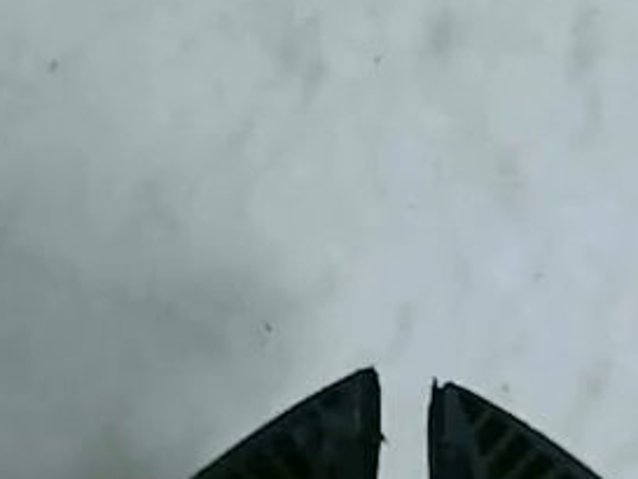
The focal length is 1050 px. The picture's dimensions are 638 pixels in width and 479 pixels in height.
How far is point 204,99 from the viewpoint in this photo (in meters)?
0.157

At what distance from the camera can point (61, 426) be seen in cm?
14.3

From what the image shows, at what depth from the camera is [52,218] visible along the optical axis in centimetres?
14.8

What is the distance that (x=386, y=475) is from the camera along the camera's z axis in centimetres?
15.3

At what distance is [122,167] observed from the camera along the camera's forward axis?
0.501 ft

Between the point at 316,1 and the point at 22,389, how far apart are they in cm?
7.1

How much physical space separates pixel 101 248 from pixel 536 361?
0.220 feet

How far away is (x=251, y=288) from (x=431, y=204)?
0.102 ft

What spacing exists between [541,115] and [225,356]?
0.065 meters

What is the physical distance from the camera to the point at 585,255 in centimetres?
16.8

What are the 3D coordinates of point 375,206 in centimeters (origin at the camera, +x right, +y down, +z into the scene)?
(0.8, -0.5, 16.1)

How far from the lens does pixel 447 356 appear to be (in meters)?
0.159

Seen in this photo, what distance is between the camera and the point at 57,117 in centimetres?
15.2

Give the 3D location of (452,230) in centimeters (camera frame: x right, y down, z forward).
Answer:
(2.1, -0.2, 16.3)

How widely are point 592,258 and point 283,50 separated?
0.059 metres

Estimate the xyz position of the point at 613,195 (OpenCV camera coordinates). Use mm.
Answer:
(49, -8, 172)

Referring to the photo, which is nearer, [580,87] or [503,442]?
[503,442]

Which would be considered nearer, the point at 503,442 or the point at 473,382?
the point at 503,442

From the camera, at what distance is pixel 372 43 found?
16.6 cm
